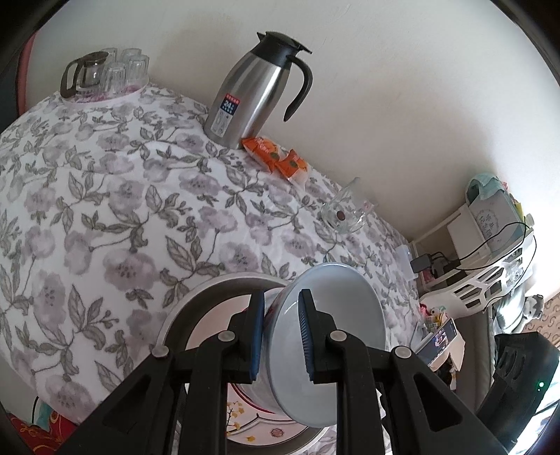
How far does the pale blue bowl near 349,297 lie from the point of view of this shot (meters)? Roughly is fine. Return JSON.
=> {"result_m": 0.16}
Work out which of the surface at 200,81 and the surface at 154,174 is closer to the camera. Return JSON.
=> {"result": "surface at 154,174"}
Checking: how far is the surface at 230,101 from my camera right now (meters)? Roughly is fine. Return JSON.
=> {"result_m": 0.35}
